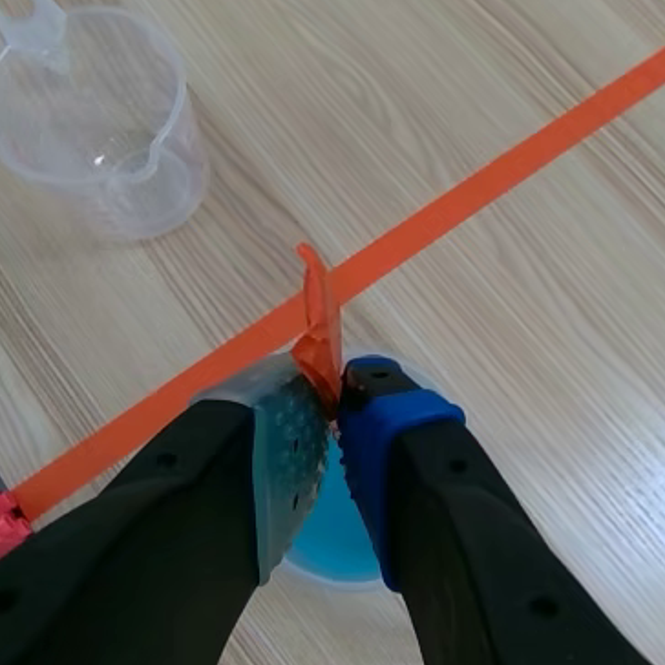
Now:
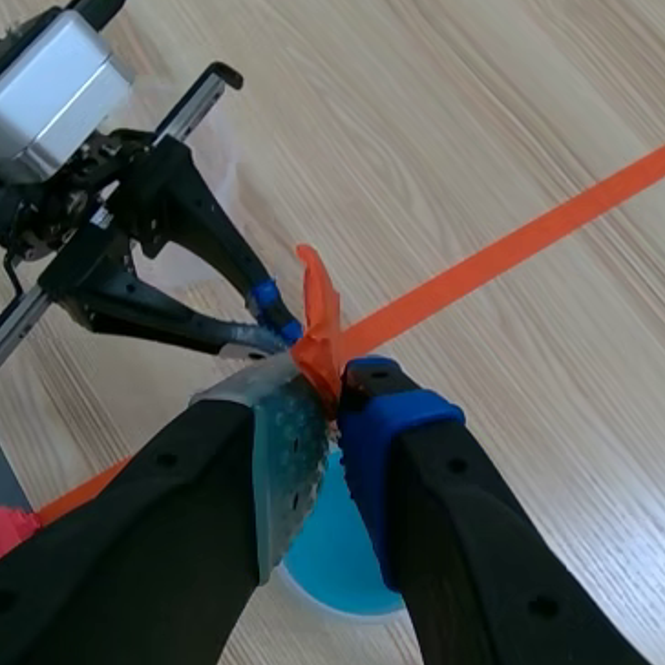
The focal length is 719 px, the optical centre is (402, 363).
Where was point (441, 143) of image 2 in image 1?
[421, 60]
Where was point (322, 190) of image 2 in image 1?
[294, 123]
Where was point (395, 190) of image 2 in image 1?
[374, 116]
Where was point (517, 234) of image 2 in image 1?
[511, 155]
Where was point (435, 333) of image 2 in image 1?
[426, 269]
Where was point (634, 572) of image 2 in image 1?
[658, 514]
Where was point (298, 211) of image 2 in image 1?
[269, 147]
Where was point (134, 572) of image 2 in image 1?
on the gripper
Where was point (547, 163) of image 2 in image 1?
[540, 73]
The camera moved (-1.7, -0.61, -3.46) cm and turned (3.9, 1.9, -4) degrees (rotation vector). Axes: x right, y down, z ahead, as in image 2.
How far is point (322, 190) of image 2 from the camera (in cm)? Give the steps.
Match in image 1: (294, 123)
Lens distortion: small
Corrected for the turn = (294, 123) rotated by (-3.9, -1.9, 4) degrees = (287, 168)
Shift in x = 287 - 322 = -35 px
Pixels from centre = 287 - 402 = -115 px
Depth = (focal length * move right - pixels from centre * move ahead) / shift = (719 * (-1.7) - (-115) * (-3.46)) / (-35) = (-1222.3 - 397.9) / (-35) = -1620.2 / (-35) = 46.3 cm
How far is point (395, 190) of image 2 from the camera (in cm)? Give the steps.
Match in image 1: (374, 116)
Lens distortion: small
Corrected for the turn = (374, 116) rotated by (-3.9, -1.9, 4) degrees = (366, 167)
Shift in x = 366 - 395 = -29 px
Pixels from centre = 366 - 402 = -36 px
Depth = (focal length * move right - pixels from centre * move ahead) / shift = (719 * (-1.7) - (-36) * (-3.46)) / (-29) = (-1222.3 - 124.56) / (-29) = -1346.86 / (-29) = 46.4 cm
